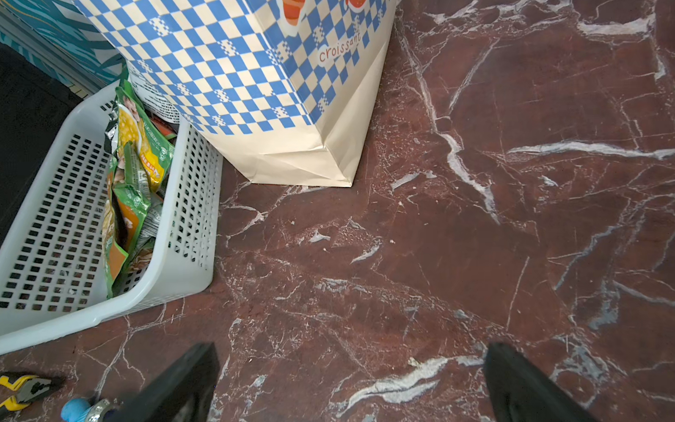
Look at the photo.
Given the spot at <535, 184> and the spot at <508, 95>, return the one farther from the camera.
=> The spot at <508, 95>.
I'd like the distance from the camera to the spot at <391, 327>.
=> 26.2 cm.
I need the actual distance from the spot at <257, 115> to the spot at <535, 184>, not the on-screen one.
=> 26.5 cm.
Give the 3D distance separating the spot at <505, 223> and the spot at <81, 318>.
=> 38.2 cm.
